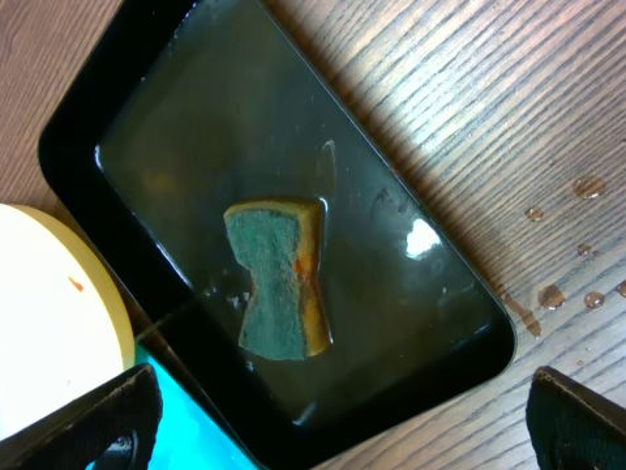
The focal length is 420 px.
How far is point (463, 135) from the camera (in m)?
0.217
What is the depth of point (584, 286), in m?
0.214
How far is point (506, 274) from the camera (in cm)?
22.6
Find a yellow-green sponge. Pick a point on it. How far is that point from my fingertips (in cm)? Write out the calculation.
Where the fingertips would meet: pixel (340, 389), depth: about 9.5 cm
Yellow-green sponge: pixel (278, 277), depth: about 24.3 cm
Forward = object depth - fingertip depth = 24.3 - 9.5 = 14.8 cm
Right of the fingertips: about -3.6 cm
Down from the fingertips: about -1.0 cm
Distance = sqrt(forward^2 + right^2 + down^2) = sqrt(14.8^2 + (-3.6)^2 + (-1.0)^2) = 15.3 cm
